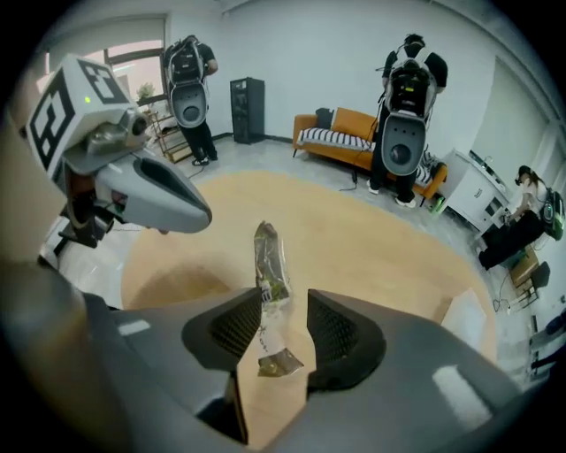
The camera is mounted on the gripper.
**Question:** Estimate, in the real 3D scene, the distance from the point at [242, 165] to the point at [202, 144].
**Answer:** 0.606m

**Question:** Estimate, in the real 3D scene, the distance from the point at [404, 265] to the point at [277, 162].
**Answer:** 1.585m

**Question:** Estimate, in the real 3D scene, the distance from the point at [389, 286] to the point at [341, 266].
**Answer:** 0.095m

